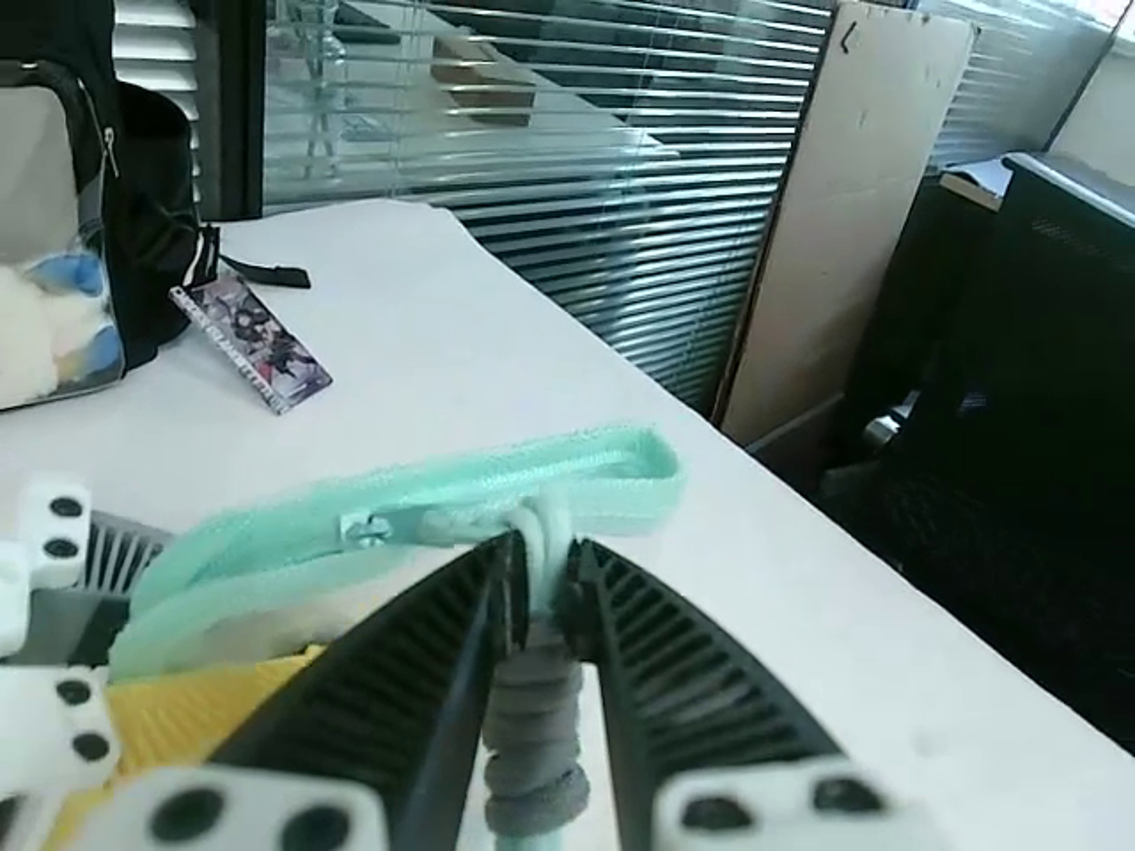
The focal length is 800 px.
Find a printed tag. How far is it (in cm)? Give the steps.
Location: (258, 339)
Edges: (205, 286), (307, 397)
Span in pixels = sqrt((307 - 205)^2 + (397 - 286)^2) = 151 px
Actual span ≈ 9.1 cm
Depth = focal length * actual span / span in pixels = 800 * 9.1 / 151 = 48.2 cm
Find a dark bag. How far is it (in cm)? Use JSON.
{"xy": [71, 213], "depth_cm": 39.5}
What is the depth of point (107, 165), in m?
0.40
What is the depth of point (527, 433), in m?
0.53
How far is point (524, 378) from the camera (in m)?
0.58
